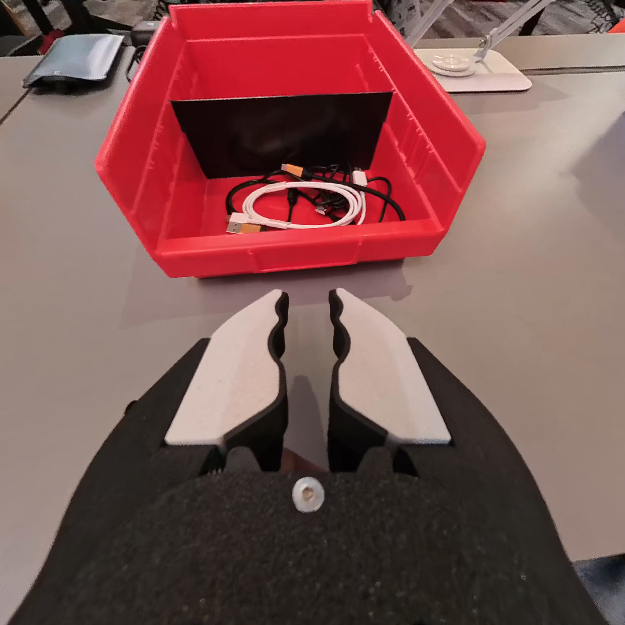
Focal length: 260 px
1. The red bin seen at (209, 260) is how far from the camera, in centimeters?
18.1 centimeters
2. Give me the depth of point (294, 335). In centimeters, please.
20.1 centimeters
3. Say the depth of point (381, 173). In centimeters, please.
27.4 centimeters
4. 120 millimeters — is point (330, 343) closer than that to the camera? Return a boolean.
false
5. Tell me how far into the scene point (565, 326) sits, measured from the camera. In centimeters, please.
20.7 centimeters
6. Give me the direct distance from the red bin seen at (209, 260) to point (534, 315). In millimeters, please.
255 millimeters
